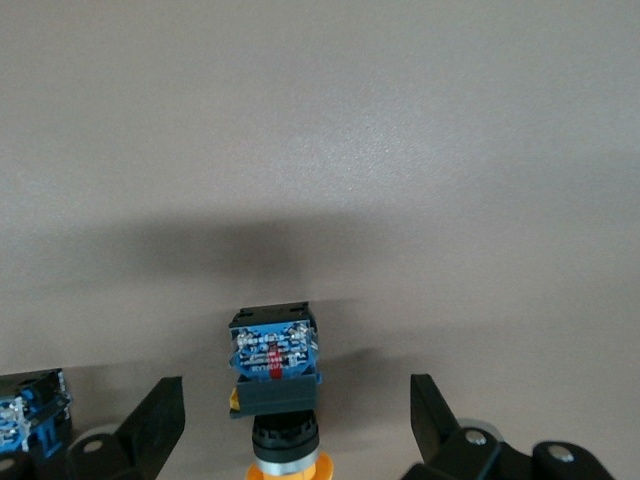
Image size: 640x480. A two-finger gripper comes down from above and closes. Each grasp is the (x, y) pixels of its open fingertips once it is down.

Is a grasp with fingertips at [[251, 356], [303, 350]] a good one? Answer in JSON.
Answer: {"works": false, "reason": "too_narrow"}

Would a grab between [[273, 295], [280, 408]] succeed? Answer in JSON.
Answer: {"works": false, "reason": "blocked"}

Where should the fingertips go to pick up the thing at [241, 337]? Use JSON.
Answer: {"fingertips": [[212, 356], [341, 352]]}

